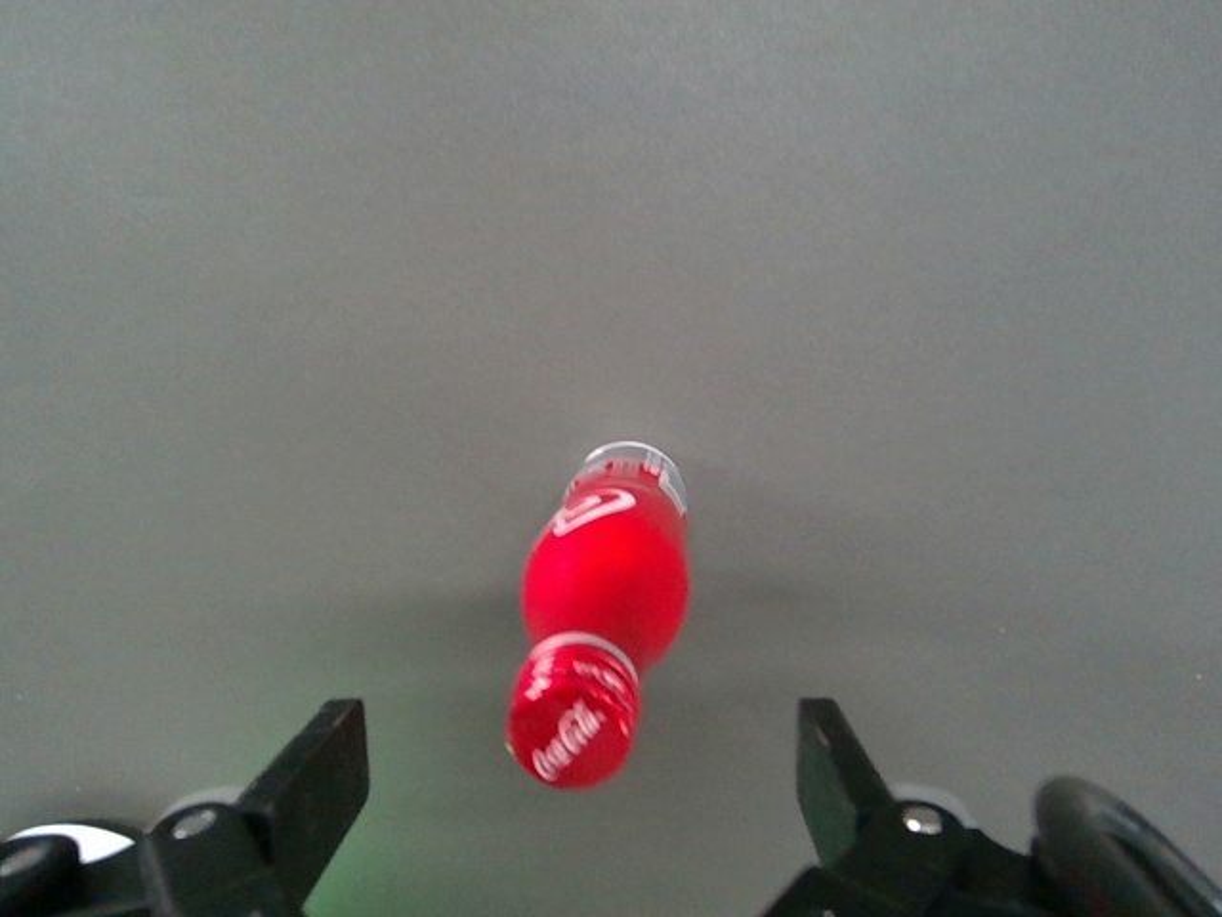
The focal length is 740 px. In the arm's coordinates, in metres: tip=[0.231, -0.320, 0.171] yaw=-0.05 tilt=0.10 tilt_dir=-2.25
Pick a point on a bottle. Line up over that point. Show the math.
Bottle: pixel (604, 583)
Spot straight below the gripper: (579, 687)
Gap right in the image ~ 0.002 m
Gap up in the image ~ 0.005 m
Image right, in the arm's axes = (cos(yaw), sin(yaw)) = (cos(-0.05), sin(-0.05)) = (0.999, -0.050)
Image up, in the arm's axes = (-sin(yaw), cos(yaw)) = (0.050, 0.999)
Move = gap right * image right + gap up * image up = 0.002 * (0.999, -0.050) + 0.005 * (0.050, 0.999) = (0.002, 0.005) m
Goal = tip + move = (0.231, -0.320) + (0.002, 0.005) = (0.233, -0.315) m
Length of the move = sqrt(0.002**2 + 0.005**2) = 0.005 m
Lined up already (within 0.02 m)? 0.005 < 0.02, so yes
